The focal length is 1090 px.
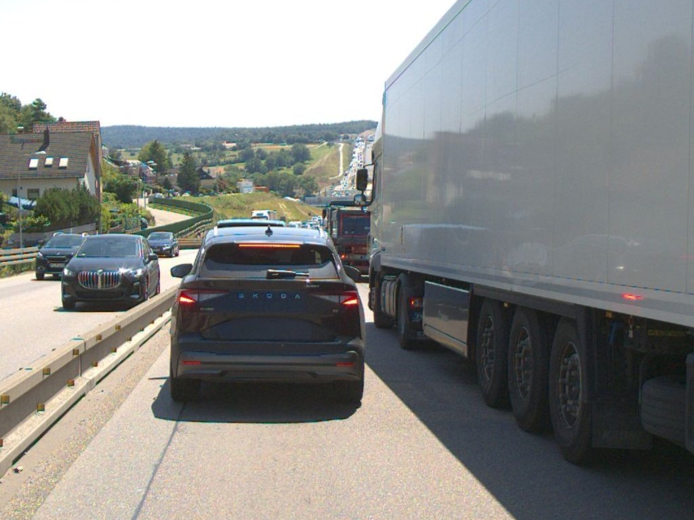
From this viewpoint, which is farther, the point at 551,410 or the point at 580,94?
the point at 551,410

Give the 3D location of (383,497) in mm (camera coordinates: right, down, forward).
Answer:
(215, 1363, 6621)

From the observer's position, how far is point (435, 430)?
8920 millimetres

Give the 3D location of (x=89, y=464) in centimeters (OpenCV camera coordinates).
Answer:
(-175, 133, 736)

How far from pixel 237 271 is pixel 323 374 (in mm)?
1122

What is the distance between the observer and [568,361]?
8.30 m

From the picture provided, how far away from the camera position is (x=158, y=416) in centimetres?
944

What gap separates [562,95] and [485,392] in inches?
162

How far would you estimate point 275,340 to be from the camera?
9.35 m

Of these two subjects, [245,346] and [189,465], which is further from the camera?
[245,346]

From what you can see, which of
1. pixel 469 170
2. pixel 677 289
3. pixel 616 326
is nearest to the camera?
pixel 677 289

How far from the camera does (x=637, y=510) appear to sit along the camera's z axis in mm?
6396

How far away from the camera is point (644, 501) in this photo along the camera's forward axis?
662cm

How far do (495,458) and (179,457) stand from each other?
7.33 ft

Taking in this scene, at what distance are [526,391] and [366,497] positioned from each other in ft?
9.94

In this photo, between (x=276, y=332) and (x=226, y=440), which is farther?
(x=276, y=332)

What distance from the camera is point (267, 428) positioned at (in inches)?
349

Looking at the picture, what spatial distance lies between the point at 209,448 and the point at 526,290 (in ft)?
9.13

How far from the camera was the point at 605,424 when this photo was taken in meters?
7.30

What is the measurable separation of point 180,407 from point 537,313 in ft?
10.7

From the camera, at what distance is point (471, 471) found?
7368 mm

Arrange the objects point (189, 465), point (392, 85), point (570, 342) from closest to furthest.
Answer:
point (189, 465), point (570, 342), point (392, 85)

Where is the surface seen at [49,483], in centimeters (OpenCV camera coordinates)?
(-190, 137, 692)
